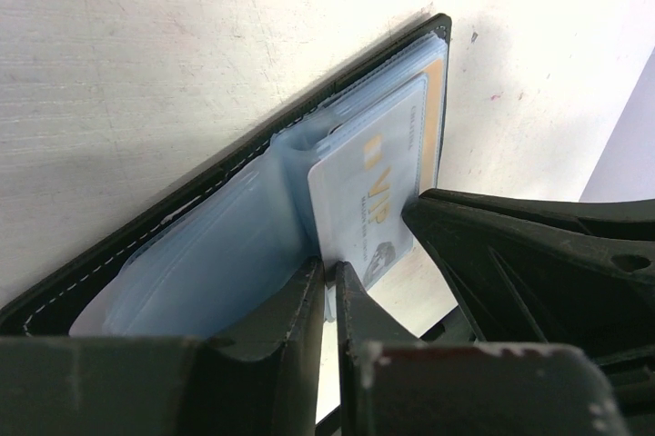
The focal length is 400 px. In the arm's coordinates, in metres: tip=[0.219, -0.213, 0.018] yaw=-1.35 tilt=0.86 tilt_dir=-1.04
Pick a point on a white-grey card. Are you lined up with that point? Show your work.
White-grey card: pixel (363, 179)
Where the gripper would land if lowered straight down: (310, 254)
Offset right in the picture ≈ 0.012 m
Offset up in the picture ≈ 0.035 m
Picture right, in the arm's axes = (cos(yaw), sin(yaw)) = (cos(-1.35), sin(-1.35)) = (0.219, -0.976)
Picture up, in the arm's axes = (-sin(yaw), cos(yaw)) = (0.976, 0.219)
Move = offset right × picture right + offset up × picture up = 0.012 × (0.219, -0.976) + 0.035 × (0.976, 0.219) = (0.037, -0.004) m
Goal = tip + move = (0.219, -0.213) + (0.037, -0.004) = (0.256, -0.217) m
Distance to move = √(0.037² + (-0.004)²) = 0.037 m
Lined up (within 0.02 m)? 0.037 ≥ 0.02, so no
